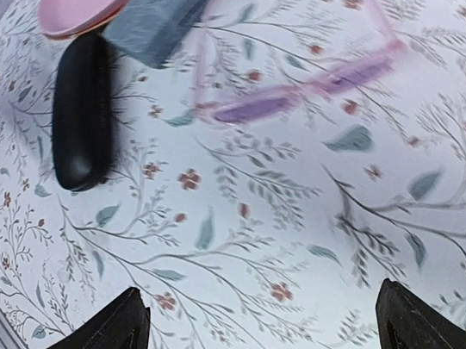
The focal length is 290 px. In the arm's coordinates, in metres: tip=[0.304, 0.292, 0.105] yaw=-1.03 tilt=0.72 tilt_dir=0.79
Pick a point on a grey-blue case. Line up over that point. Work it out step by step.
Grey-blue case: at (163, 11)
Spot straight below the gripper: (293, 268)
Error right in the image ≈ -0.091 m
Error up in the image ≈ 0.199 m
Image right, in the arm's axes = (cos(yaw), sin(yaw)) = (cos(-1.03), sin(-1.03)) = (0.515, -0.857)
Image up, in the arm's axes = (-sin(yaw), cos(yaw)) = (0.857, 0.515)
Move = error right · image right + error up · image up = -0.091 · (0.515, -0.857) + 0.199 · (0.857, 0.515) = (0.124, 0.180) m
New position = tip + move = (0.304, 0.292) + (0.124, 0.180) = (0.428, 0.472) m
Length of the move = √(0.124² + 0.180²) = 0.219 m
Already lined up (within 0.02 m)? 0.219 ≥ 0.02, so no
